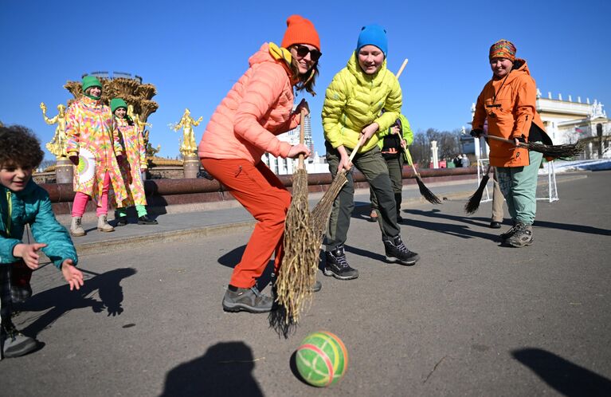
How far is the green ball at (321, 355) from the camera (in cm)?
208.8
